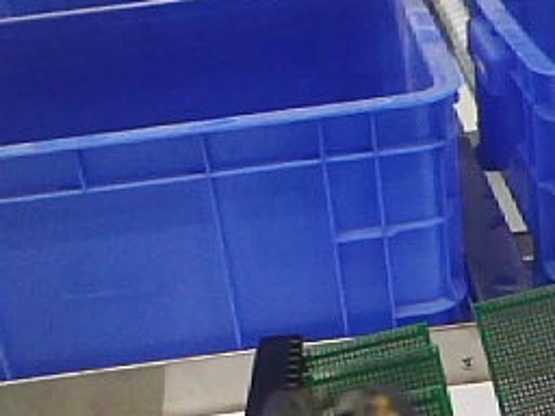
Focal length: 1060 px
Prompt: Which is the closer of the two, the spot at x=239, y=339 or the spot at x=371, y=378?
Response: the spot at x=371, y=378

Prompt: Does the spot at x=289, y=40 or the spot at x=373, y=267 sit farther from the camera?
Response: the spot at x=289, y=40

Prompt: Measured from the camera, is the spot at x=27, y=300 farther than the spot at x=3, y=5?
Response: nope

